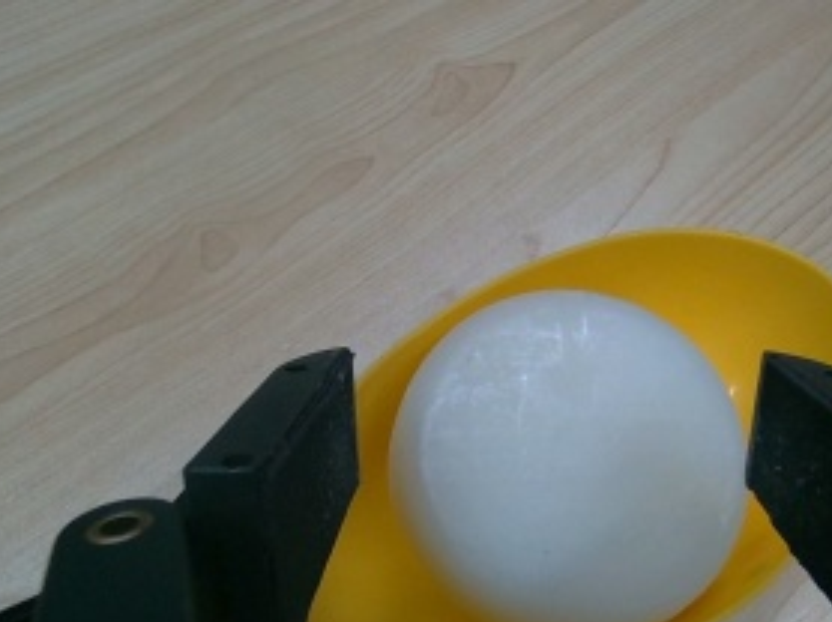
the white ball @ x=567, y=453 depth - 11.0cm
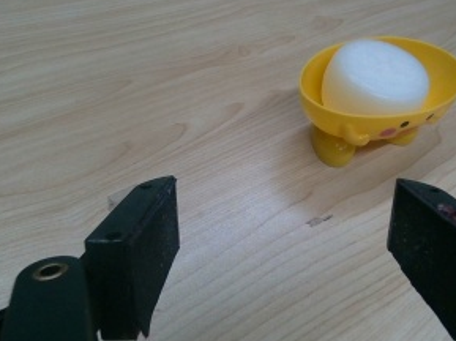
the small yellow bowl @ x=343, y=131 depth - 21.3cm
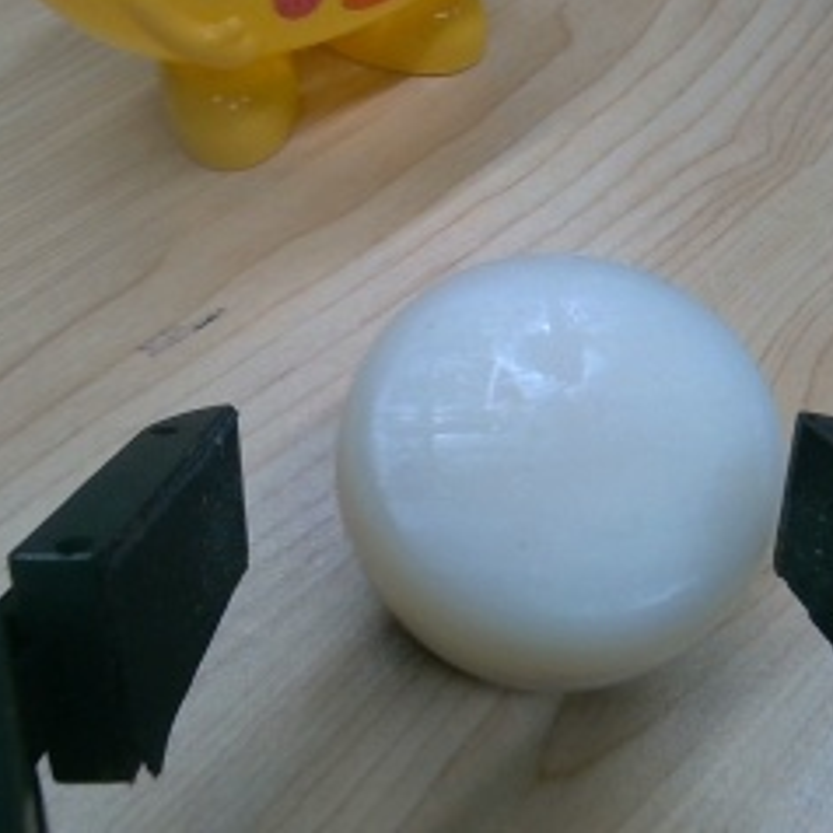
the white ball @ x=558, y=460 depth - 10.1cm
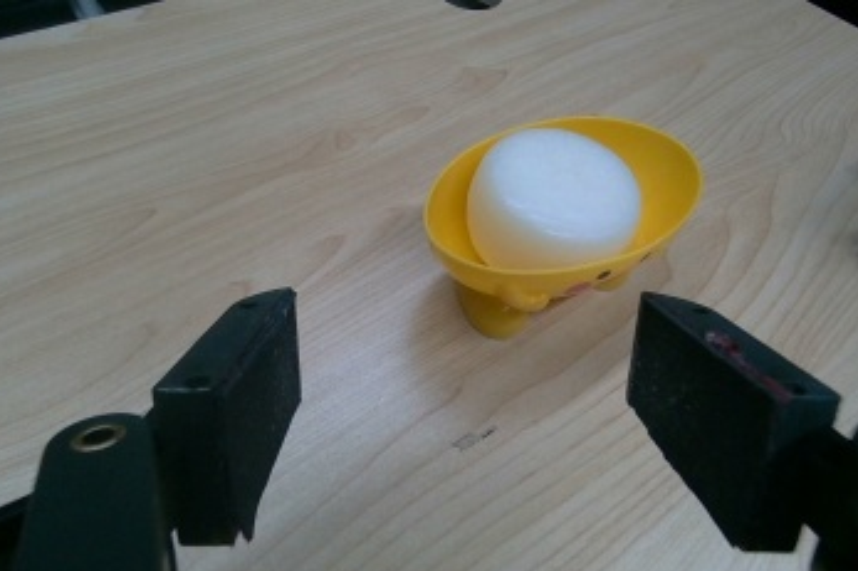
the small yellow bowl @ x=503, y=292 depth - 19.9cm
